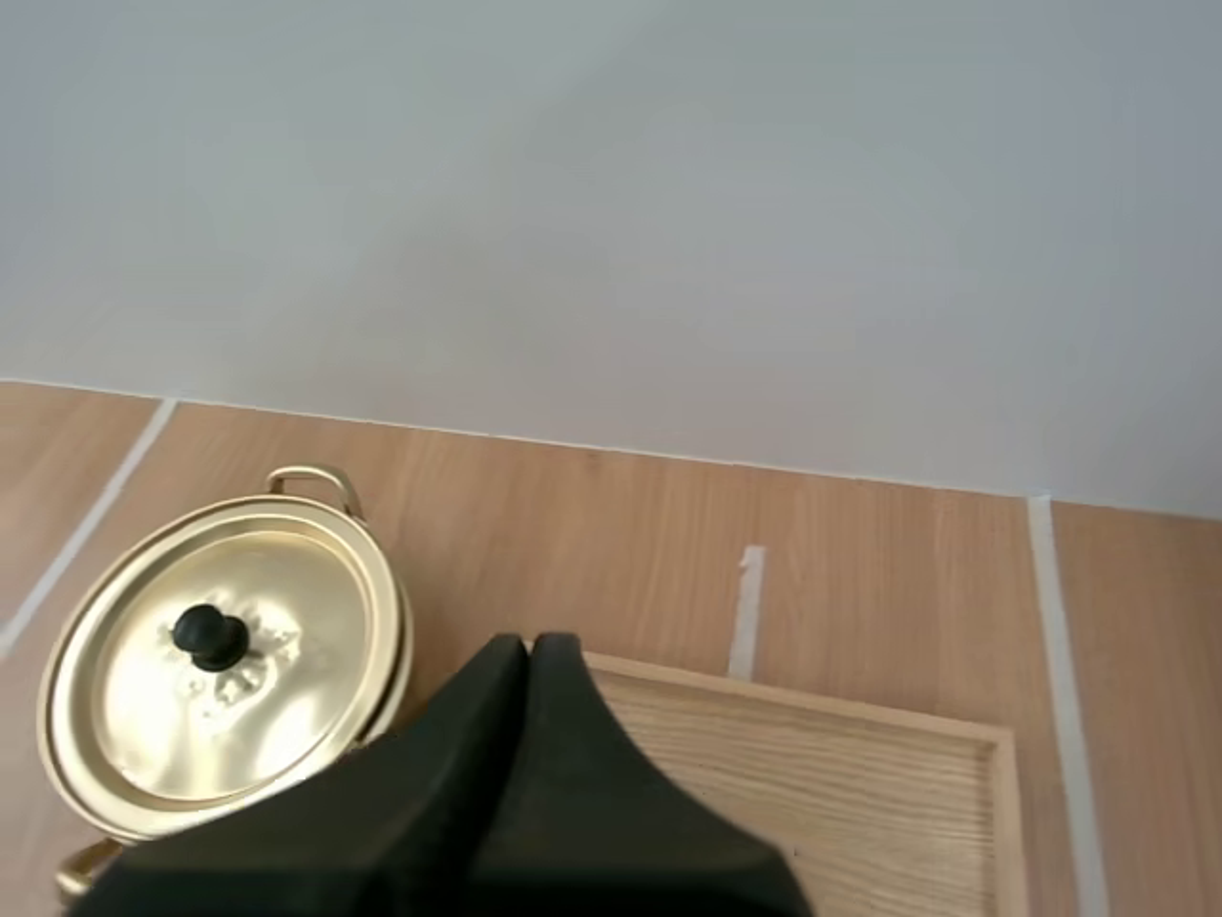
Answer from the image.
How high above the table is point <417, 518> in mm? 0 millimeters
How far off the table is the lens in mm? 394 millimeters
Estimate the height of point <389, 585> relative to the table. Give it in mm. 73 millimeters
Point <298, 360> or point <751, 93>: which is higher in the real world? point <751, 93>
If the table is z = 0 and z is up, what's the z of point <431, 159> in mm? 210 millimeters
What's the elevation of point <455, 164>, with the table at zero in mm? 208 millimeters
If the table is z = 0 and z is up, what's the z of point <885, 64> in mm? 255 millimeters
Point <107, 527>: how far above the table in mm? 0 millimeters
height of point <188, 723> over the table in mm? 73 millimeters
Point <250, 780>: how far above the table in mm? 68 millimeters
